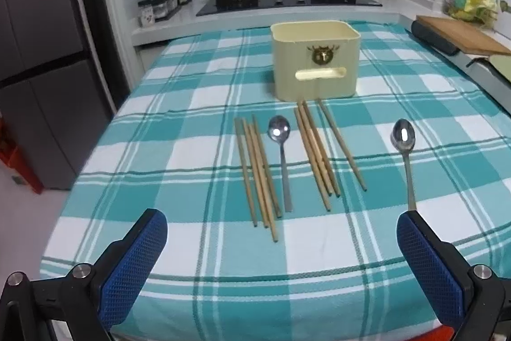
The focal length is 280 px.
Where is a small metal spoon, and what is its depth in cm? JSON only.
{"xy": [278, 127], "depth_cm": 43.5}
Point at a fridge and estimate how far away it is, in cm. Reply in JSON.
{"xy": [51, 113], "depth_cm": 97.1}
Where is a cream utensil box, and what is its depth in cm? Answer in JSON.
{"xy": [316, 56], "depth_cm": 47.0}
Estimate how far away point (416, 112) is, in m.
0.481
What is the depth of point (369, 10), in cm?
91.3
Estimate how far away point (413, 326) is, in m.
0.218
